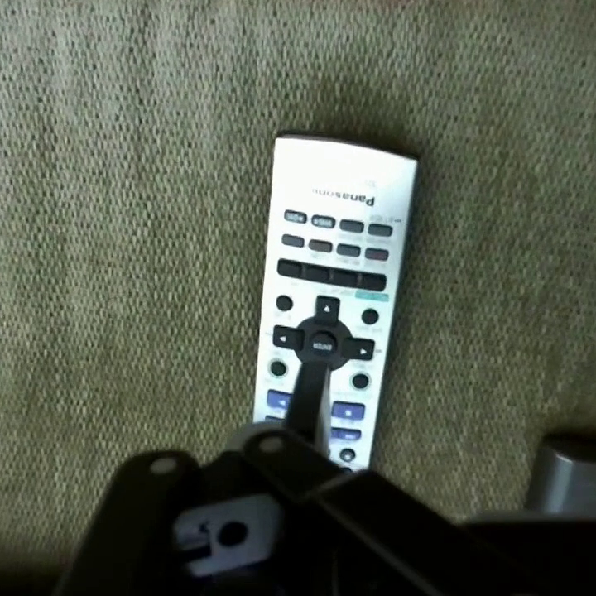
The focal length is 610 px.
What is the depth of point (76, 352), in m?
0.265
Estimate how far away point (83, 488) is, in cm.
27.6
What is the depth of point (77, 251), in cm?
25.4
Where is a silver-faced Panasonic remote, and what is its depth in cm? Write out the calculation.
Pixel: (342, 183)
Endpoints: (263, 293), (393, 311)
Span in the image = √((393 − 263)² + (311 − 293)²) = 131 px
Physical span ≈ 5.0 cm
Distance = focal length × physical span ÷ span in the image = 610 × 5.0 ÷ 131 = 23.3 cm
